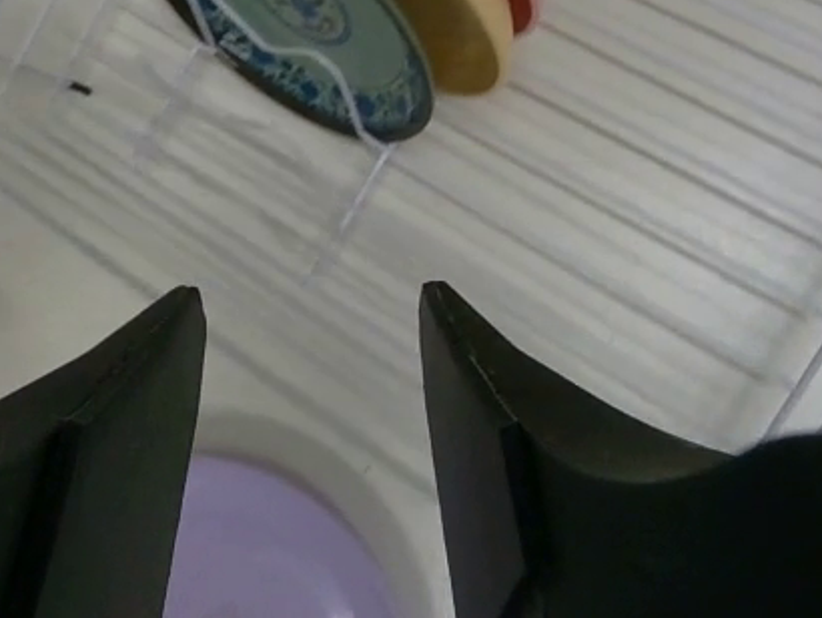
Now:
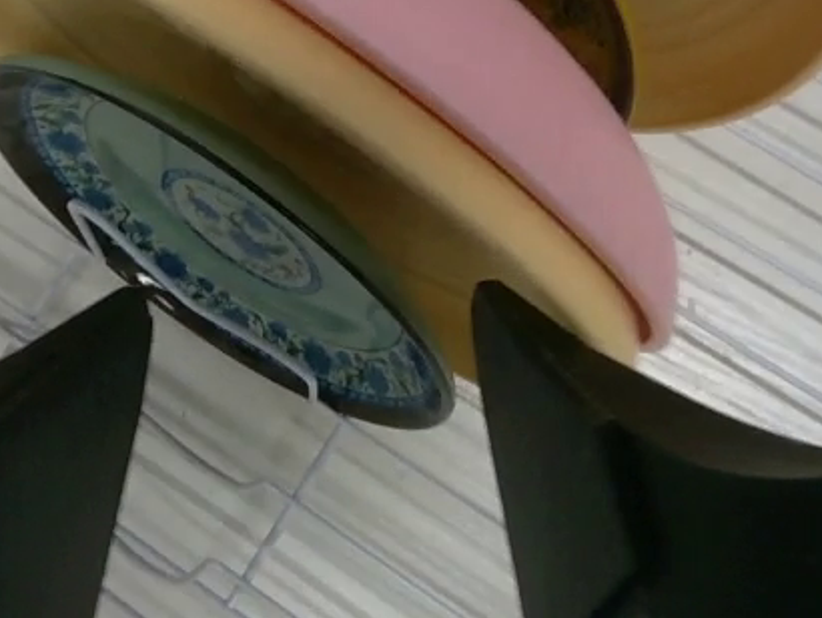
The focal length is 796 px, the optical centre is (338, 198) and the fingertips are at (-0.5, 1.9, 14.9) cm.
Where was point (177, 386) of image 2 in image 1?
[272, 151]
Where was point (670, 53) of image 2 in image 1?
out of view
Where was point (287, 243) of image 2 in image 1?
out of view
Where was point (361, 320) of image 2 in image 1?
[381, 54]
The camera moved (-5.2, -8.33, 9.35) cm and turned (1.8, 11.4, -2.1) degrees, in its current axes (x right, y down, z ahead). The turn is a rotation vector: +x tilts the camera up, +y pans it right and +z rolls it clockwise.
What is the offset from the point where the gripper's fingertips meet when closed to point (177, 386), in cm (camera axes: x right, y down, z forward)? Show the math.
In image 1: (272, 151)
Lens distortion: small
Corrected for the turn = (272, 151) rotated by (-1.8, -11.4, 2.1) degrees = (109, 169)
Shift in y = 169 − 386 = -217 px
Pixels from centre = 169 − 198 = -29 px
Depth = (focal length × move down − pixels from centre × move ahead) ÷ shift = (796 × (-8.33) − (-29) × 9.35) ÷ (-217) = (-6630.68 − (-271.15)) ÷ (-217) = -6359.53 ÷ (-217) = 29.3 cm
Right of the camera = (x − centre x) × depth ÷ focal length = (177 − 338) × 29.3 ÷ 796 = -5.9 cm
Down from the camera = (y − centre y) × depth ÷ focal length = (386 − 198) × 29.3 ÷ 796 = 6.9 cm
Offset = (right, down, depth) − fingertips = (-5.9, 6.9, 29.3) − (-0.5, 1.9, 14.9) = (-5.4, 5.0, 14.4) cm
Between the fingers? no
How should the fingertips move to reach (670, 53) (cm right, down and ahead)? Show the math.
In image 1: out of view, so can't triangulate
Depth by eye ≈ 20.0 cm
Right of the camera = (x − centre x) × depth ÷ focal length = (670 − 338) × 20.0 ÷ 796 = 8.3 cm
Down from the camera = (y − centre y) × depth ÷ focal length = (53 − 198) × 20.0 ÷ 796 = -3.6 cm
Offset = (right, down, depth) − fingertips = (8.3, -3.6, 20.0) − (-0.5, 1.9, 14.9) = (8.8, -5.5, 5.1) cm
Between the fingers? no
